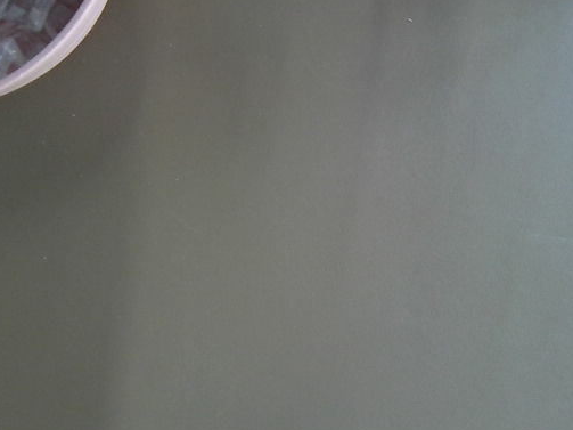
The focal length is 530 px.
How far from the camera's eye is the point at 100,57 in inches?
12.16

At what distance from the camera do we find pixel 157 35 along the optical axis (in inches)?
12.22

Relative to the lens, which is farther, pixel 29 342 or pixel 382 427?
pixel 382 427

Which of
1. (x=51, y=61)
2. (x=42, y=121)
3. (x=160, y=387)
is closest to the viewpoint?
(x=51, y=61)

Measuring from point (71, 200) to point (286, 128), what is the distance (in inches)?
5.40

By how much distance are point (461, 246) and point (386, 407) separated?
0.117m

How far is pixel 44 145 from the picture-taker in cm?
31.2

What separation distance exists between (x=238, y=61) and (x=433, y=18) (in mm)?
124

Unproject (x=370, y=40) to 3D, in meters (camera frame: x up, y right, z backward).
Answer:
(0.108, 0.052, -0.323)

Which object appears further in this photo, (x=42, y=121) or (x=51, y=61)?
(x=42, y=121)

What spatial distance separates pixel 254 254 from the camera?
331 millimetres

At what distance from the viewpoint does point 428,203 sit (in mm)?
338

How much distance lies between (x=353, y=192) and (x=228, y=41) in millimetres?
120

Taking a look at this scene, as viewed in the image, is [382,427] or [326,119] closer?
[326,119]

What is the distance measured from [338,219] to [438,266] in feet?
0.238

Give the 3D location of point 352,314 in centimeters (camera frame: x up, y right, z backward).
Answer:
(-6.4, 4.3, -34.2)

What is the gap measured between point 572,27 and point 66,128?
322 mm

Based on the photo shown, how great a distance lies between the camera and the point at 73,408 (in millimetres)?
332

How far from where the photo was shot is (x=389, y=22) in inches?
12.69

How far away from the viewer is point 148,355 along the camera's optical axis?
0.332 metres

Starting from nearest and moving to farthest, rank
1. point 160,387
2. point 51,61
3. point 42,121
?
point 51,61 → point 42,121 → point 160,387

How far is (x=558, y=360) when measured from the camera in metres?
0.359

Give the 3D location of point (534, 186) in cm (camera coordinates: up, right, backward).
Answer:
(1.9, 16.2, -34.4)
